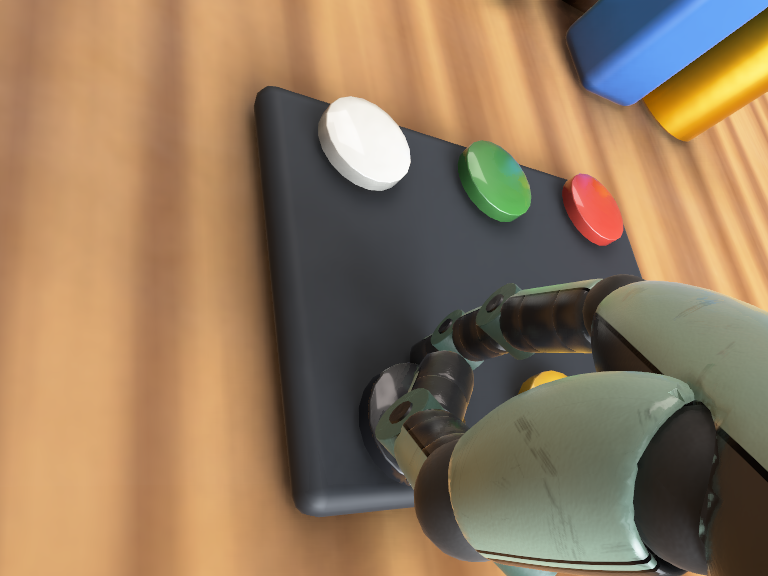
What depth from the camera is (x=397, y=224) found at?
0.207 m

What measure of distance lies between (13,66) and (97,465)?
0.339 feet

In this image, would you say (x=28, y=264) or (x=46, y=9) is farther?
(x=46, y=9)

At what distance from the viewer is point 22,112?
0.533 feet

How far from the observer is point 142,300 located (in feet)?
0.525

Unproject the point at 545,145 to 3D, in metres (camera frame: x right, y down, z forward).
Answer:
(0.076, -0.067, 0.307)

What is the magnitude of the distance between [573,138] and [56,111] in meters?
0.241

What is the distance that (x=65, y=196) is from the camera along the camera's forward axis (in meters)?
0.160

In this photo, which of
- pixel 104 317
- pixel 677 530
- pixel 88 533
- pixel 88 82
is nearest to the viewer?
pixel 677 530

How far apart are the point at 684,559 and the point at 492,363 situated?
13.4 cm

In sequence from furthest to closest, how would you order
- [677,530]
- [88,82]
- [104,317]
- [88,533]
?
[88,82], [104,317], [88,533], [677,530]

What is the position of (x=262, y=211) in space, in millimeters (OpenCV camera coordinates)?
(-36, -23, 193)

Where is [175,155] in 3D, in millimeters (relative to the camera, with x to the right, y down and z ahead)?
(-59, -37, 183)

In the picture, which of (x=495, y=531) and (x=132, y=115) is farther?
(x=132, y=115)

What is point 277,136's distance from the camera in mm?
194

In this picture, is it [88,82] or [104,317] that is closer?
[104,317]

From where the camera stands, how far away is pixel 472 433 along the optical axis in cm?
9.6

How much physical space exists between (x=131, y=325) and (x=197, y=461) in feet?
0.118

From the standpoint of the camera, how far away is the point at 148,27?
0.647ft

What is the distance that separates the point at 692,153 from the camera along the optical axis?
16.18 inches

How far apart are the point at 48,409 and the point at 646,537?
119 millimetres

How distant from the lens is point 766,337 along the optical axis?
0.255 feet

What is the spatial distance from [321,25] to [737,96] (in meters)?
0.255
